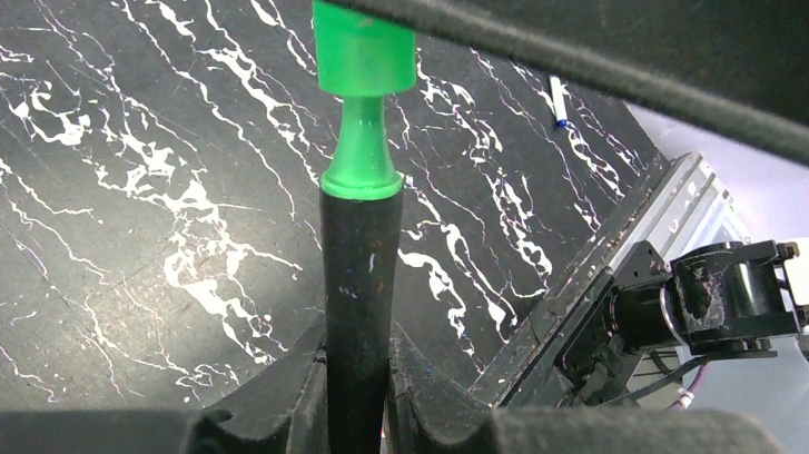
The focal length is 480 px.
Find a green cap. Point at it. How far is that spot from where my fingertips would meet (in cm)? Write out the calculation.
Where the fingertips would meet: pixel (357, 329), depth ≈ 14.9 cm
Green cap: pixel (365, 47), depth ≈ 7.1 cm
Forward = object depth − fingertip depth = 7.1 − 14.9 = -7.8 cm
Right of the fingertips ≈ 0.2 cm
Down from the fingertips ≈ -5.1 cm
Total distance = √(forward² + right² + down²) = √((-7.8)² + 0.2² + (-5.1)²) = 9.3 cm
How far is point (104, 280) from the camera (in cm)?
28.9
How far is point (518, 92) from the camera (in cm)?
49.8
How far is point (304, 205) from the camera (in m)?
0.36
